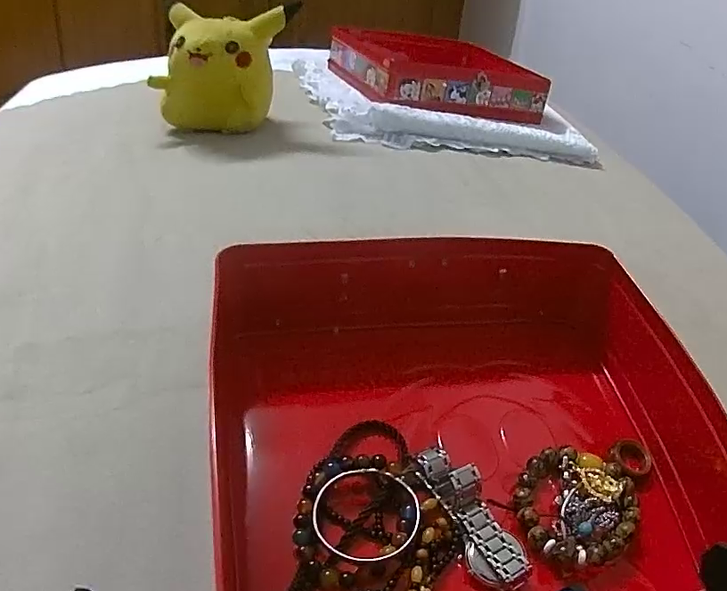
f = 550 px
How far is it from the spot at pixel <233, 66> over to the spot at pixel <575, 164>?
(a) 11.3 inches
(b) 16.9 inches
b
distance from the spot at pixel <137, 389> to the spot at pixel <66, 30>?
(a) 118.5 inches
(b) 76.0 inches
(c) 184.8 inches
b
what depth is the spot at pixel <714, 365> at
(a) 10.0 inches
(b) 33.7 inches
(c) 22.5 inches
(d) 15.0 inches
d
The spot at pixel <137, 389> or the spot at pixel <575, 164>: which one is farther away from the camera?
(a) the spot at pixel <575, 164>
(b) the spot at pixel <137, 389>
a
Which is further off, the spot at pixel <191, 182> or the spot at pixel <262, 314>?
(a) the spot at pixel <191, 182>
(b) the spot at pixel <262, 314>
a
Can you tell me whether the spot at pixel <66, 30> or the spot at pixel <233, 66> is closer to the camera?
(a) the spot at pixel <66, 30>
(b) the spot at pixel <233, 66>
b
